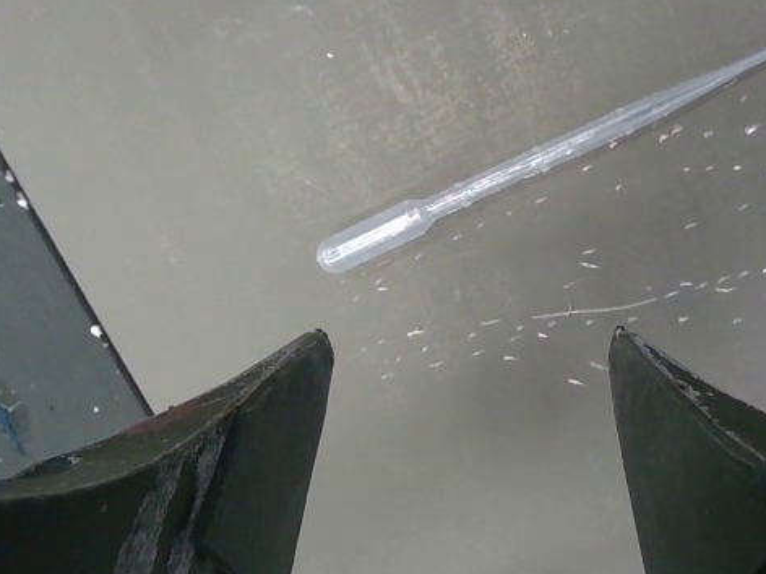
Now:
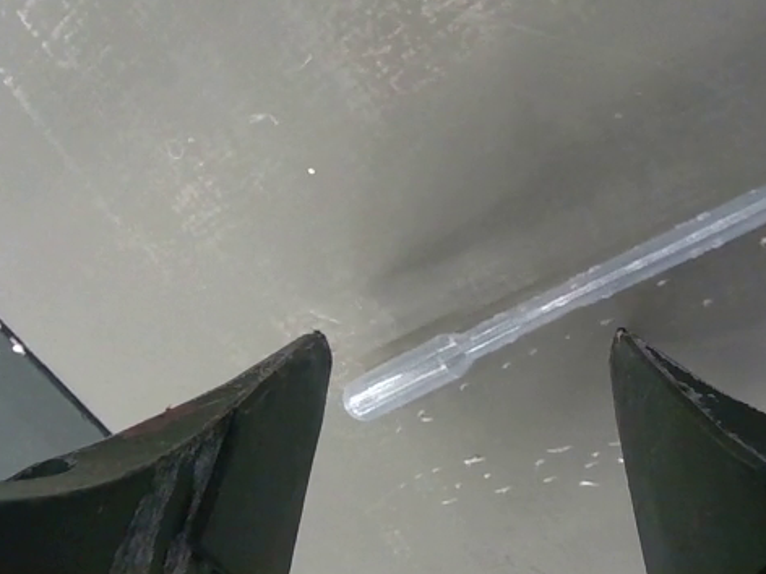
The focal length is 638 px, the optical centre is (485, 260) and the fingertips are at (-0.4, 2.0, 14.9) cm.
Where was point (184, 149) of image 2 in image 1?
[229, 28]
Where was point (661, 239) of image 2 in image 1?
[586, 128]
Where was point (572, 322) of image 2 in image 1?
[514, 197]
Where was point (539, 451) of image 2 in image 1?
[473, 324]
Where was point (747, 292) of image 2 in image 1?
[648, 181]
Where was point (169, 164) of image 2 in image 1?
[213, 40]
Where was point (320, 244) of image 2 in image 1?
[323, 117]
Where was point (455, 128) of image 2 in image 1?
[446, 30]
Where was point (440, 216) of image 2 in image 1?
[423, 98]
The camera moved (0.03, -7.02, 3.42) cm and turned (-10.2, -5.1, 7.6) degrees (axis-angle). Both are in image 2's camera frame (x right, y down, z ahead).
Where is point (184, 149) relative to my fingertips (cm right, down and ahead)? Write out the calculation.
Same point in image 1: (229, 28)
Lens distortion: small
Corrected for the turn = (229, 28) rotated by (10.2, 5.1, -7.6) degrees = (238, -64)
Disparity in y = -64 - 149 = -213 px
Pixels from centre = -64 - 260 = -324 px
Depth = (focal length * move down - pixels from centre * move ahead) / disparity = (638 * (-7.02) - (-324) * 3.42) / (-213) = (-4478.76 - (-1108.08)) / (-213) = -3370.68 / (-213) = 15.8 cm
Right of the camera = (x - centre x) * depth / focal length = (184 - 485) * 15.8 / 638 = -7.5 cm
Down from the camera = (y - centre y) * depth / focal length = (149 - 260) * 15.8 / 638 = -2.7 cm
Offset = (right, down, depth) - fingertips = (-7.5, -2.7, 15.8) - (-0.4, 2.0, 14.9) = (-7.1, -4.7, 0.9) cm
If I closed now, would that point be between the fingertips? no
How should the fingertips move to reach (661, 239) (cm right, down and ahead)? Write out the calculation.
Same point in image 1: (586, 128)
Lens distortion: small
Corrected for the turn = (586, 128) rotated by (10.2, 5.1, -7.6) degrees = (625, -17)
Disparity in y = -17 - 239 = -256 px
Pixels from centre = -17 - 260 = -277 px
Depth = (focal length * move down - pixels from centre * move ahead) / disparity = (638 * (-7.02) - (-277) * 3.42) / (-256) = (-4478.76 - (-947.34)) / (-256) = -3531.42 / (-256) = 13.8 cm
Right of the camera = (x - centre x) * depth / focal length = (661 - 485) * 13.8 / 638 = 3.8 cm
Down from the camera = (y - centre y) * depth / focal length = (239 - 260) * 13.8 / 638 = -0.5 cm
Offset = (right, down, depth) - fingertips = (3.8, -0.5, 13.8) - (-0.4, 2.0, 14.9) = (4.2, -2.5, -1.1) cm
If I closed now, would that point be between the fingertips? no
